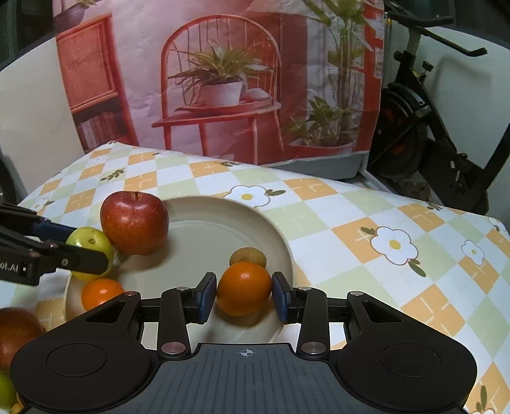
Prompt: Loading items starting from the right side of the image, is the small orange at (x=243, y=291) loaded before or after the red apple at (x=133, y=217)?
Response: Before.

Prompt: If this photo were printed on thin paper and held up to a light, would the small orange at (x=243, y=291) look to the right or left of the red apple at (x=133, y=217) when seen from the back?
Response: Left.

